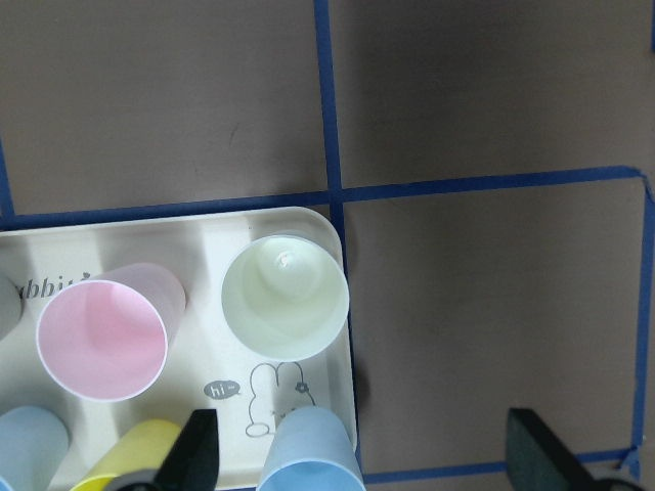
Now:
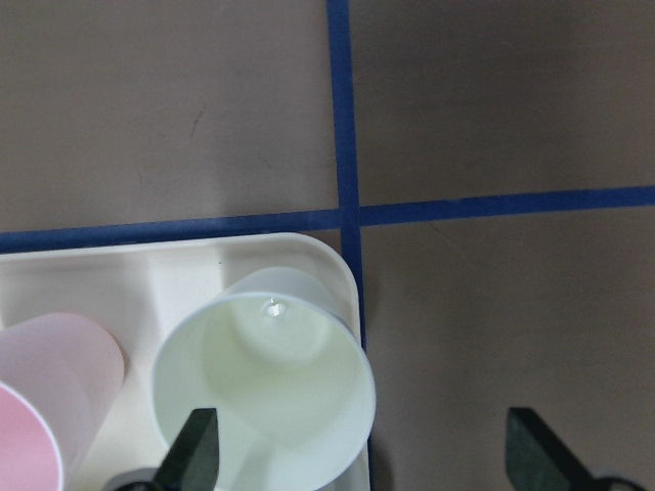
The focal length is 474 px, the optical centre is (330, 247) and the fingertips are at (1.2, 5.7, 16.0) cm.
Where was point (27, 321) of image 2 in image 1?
[122, 267]
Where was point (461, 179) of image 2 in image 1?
[408, 170]
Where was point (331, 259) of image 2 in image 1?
[322, 223]
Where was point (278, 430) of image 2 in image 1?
[293, 331]
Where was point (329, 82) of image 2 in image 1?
[320, 106]
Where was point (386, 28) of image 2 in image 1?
[357, 70]
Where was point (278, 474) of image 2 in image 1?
[293, 352]
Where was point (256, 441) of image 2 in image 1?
[279, 337]
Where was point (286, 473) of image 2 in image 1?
[298, 351]
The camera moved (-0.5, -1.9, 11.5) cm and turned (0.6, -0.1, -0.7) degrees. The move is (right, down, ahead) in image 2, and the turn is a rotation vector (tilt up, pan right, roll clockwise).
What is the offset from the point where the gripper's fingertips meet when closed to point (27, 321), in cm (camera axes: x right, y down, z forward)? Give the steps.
Same point in image 1: (122, 267)
Lens distortion: small
Without the rotation = (122, 267) rotated by (-0.6, 0.1, 0.7) degrees = (123, 269)
Shift in x = 123 - 27 = 96 px
Pixels from centre = 123 - 330 = -207 px
Depth = (focal length * move right - pixels from centre * move ahead) / shift = (474 * (-0.5) - (-207) * 11.5) / 96 = (-237 - (-2380.5)) / 96 = 2143.5 / 96 = 22.3 cm
Right of the camera = (x - centre x) * depth / focal length = (27 - 330) * 22.3 / 474 = -14.3 cm
Down from the camera = (y - centre y) * depth / focal length = (321 - 247) * 22.3 / 474 = 3.5 cm
Offset = (right, down, depth) - fingertips = (-14.3, 3.5, 22.3) - (1.2, 5.7, 16.0) = (-15.5, -2.2, 6.3) cm
Between the fingers? no
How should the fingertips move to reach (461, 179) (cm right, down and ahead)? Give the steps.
Same point in image 1: (408, 170)
Lens distortion: small
Without the rotation = (408, 170) rotated by (-0.6, 0.1, 0.7) degrees = (410, 176)
Shift in x = 410 - 461 = -51 px
Pixels from centre = 410 - 330 = 80 px
Depth = (focal length * move right - pixels from centre * move ahead) / shift = (474 * (-0.5) - 80 * 11.5) / (-51) = (-237 - 920) / (-51) = -1157 / (-51) = 22.7 cm
Right of the camera = (x - centre x) * depth / focal length = (461 - 330) * 22.7 / 474 = 6.3 cm
Down from the camera = (y - centre y) * depth / focal length = (179 - 247) * 22.7 / 474 = -3.3 cm
Offset = (right, down, depth) - fingertips = (6.3, -3.3, 22.7) - (1.2, 5.7, 16.0) = (5.1, -9.0, 6.7) cm
Between the fingers? no
